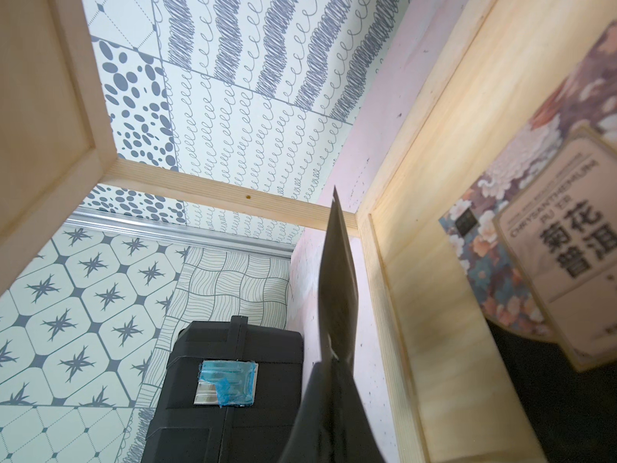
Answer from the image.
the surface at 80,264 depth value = 22.8 inches
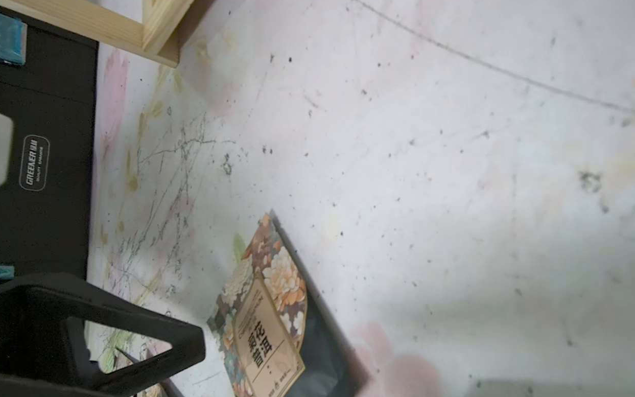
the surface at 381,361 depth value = 4.4 inches
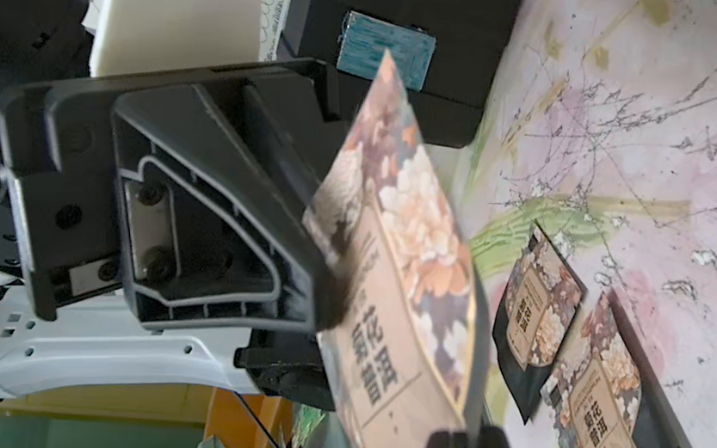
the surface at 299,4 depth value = 17.3 inches
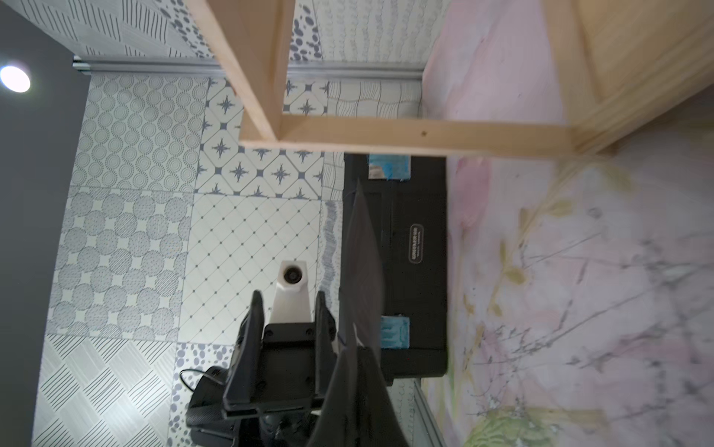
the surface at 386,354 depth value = 15.4 inches
